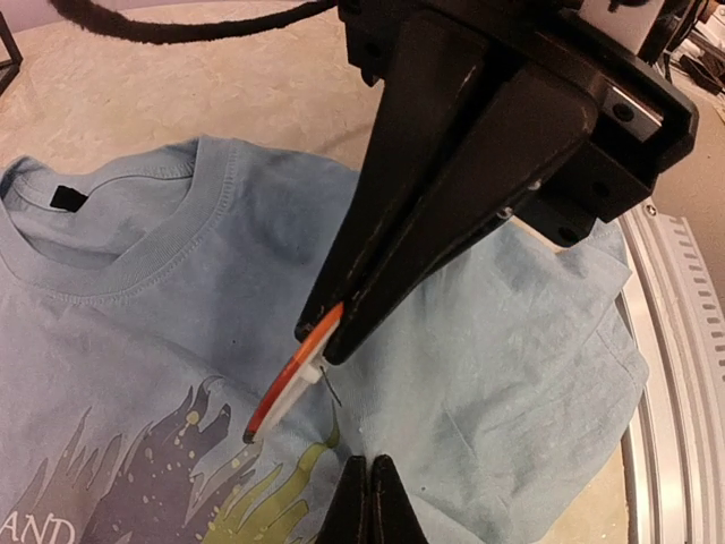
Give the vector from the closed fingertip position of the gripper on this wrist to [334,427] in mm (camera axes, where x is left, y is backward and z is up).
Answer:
(13, -55, -10)

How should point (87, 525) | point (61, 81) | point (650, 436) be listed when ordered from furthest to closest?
point (61, 81) → point (650, 436) → point (87, 525)

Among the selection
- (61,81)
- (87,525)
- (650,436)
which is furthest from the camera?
(61,81)

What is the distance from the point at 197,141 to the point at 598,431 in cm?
27.4

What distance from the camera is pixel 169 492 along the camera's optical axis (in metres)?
0.131

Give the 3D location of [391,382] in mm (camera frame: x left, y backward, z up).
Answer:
(-11, -155, -44)

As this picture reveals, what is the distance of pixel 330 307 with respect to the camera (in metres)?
0.083

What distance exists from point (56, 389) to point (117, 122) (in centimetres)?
18.7

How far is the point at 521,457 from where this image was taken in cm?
15.1

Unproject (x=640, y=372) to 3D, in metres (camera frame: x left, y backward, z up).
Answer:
(-0.152, -0.179, -0.055)

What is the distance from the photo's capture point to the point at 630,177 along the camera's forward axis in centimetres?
8.9

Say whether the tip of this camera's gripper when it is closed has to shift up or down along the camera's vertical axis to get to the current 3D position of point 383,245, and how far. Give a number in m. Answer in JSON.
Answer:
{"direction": "up", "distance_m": 0.056}

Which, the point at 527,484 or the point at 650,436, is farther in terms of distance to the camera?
the point at 650,436

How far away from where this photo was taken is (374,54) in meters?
0.110

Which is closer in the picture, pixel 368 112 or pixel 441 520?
pixel 441 520

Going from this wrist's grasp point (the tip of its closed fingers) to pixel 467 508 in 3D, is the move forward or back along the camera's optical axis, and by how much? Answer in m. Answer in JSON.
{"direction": "forward", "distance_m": 0.043}

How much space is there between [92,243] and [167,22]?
278 millimetres

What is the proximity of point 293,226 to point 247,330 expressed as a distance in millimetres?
58

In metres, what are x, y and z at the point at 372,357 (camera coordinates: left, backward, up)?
(-0.004, -0.159, -0.034)

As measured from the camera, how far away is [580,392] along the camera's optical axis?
16.9cm

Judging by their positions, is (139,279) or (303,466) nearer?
(303,466)

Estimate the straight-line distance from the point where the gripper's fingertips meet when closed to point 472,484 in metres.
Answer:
0.073

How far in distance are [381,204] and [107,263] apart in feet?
0.548

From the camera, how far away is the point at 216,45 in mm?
292

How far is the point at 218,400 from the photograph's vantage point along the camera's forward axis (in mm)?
151

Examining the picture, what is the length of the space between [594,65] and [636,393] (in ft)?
0.570

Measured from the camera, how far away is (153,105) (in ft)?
0.804
